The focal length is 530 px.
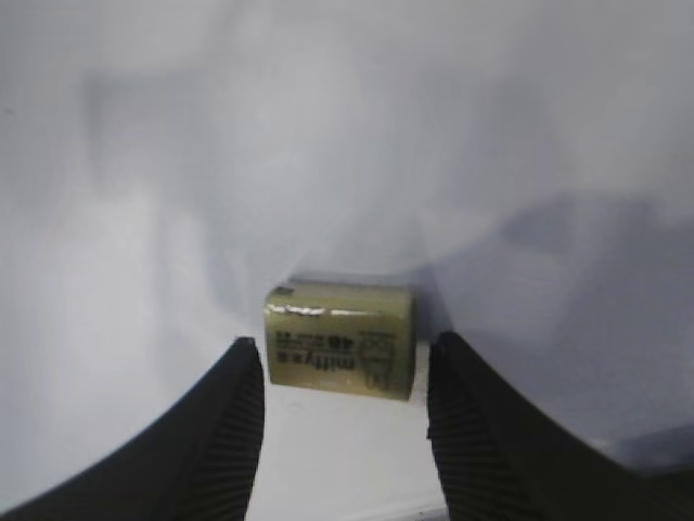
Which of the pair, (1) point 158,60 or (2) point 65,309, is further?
(2) point 65,309

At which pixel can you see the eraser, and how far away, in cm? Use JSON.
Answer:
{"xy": [339, 340], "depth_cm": 10.6}

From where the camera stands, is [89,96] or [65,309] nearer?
[89,96]

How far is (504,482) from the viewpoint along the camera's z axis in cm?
7.2

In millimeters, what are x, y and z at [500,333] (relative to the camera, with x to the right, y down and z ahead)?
(34, 21, 120)

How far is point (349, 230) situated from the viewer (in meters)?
0.119

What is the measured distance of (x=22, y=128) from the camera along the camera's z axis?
13.3 cm

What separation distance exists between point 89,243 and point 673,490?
147 mm

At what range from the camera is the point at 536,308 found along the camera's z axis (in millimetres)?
116

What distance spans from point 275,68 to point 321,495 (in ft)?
0.365

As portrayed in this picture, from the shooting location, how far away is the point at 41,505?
62 mm

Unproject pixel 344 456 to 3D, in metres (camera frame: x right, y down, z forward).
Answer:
(-0.001, 0.056, 0.139)

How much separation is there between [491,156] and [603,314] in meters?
0.041

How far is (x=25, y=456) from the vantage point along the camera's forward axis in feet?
0.560

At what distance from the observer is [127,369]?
0.147m

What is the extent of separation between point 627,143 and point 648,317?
0.120 feet

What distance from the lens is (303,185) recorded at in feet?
0.385

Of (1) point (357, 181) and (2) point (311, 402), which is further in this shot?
(2) point (311, 402)
